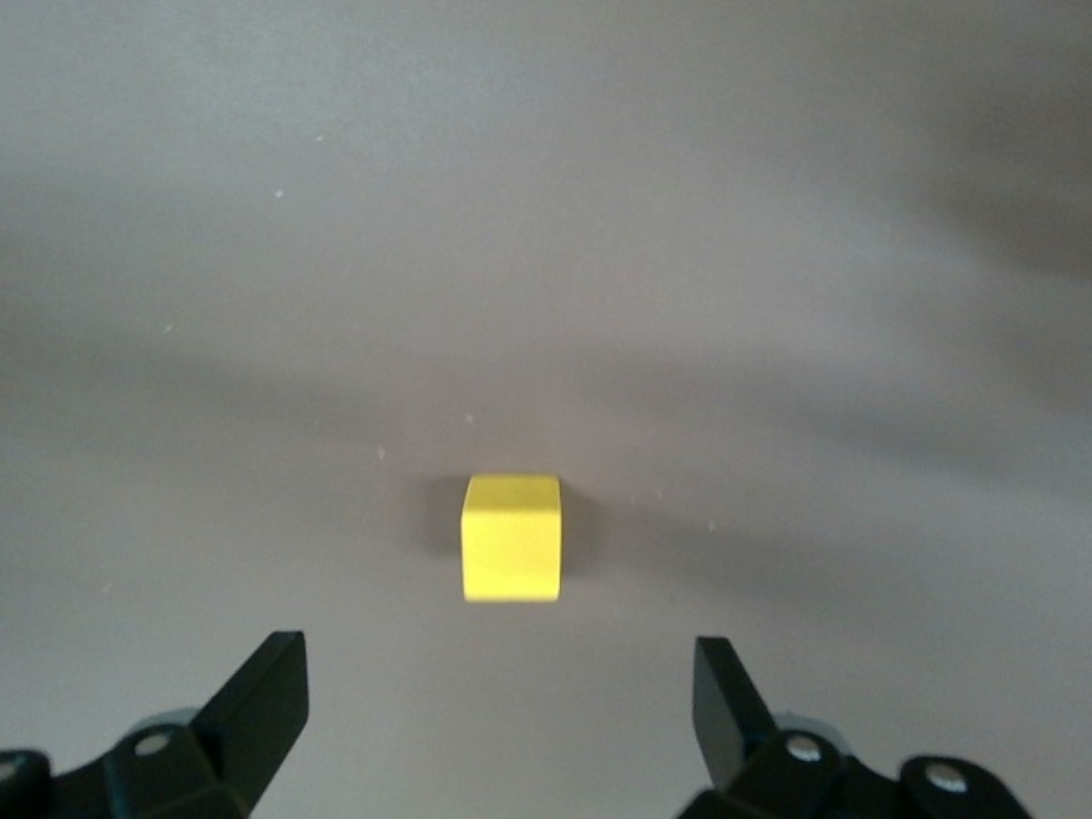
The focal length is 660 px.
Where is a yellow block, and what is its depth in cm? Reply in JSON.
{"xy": [509, 511], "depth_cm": 32.9}
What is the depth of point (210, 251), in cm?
33.5
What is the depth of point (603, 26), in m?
0.304
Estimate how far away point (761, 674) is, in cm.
40.9
